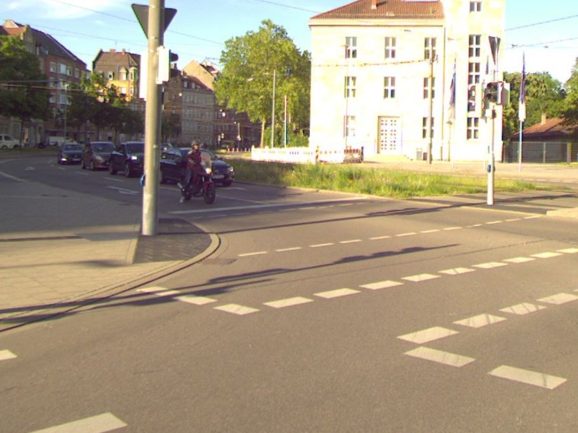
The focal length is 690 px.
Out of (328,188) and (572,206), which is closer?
(572,206)

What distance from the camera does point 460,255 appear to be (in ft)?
32.6

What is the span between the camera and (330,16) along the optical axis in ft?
202

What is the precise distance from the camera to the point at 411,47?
61089mm

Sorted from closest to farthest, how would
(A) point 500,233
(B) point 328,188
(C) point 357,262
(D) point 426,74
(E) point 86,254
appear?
(C) point 357,262 → (E) point 86,254 → (A) point 500,233 → (B) point 328,188 → (D) point 426,74

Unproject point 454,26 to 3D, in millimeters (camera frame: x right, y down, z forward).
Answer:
(14557, -16070, 59024)

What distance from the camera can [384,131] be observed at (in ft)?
205

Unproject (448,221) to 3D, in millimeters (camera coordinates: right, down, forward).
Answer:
(3390, 84, 14622)

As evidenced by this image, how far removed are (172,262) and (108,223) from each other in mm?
4393

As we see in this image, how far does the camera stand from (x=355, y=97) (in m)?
62.2

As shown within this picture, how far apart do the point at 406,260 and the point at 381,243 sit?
171cm

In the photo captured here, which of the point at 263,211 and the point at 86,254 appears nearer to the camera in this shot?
the point at 86,254

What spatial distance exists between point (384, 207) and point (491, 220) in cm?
362

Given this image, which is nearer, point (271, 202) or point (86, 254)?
point (86, 254)

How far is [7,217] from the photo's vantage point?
13668 millimetres

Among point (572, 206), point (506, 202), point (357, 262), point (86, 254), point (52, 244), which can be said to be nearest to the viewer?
point (357, 262)

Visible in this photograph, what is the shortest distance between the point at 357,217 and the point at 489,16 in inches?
1934

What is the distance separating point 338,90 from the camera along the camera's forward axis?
6221 cm

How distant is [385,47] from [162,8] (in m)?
52.1

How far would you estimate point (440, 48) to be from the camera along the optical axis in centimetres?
6079

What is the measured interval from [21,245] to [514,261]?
281 inches

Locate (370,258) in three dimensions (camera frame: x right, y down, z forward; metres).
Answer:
(1.15, 0.56, 9.77)

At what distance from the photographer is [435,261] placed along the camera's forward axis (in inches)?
372
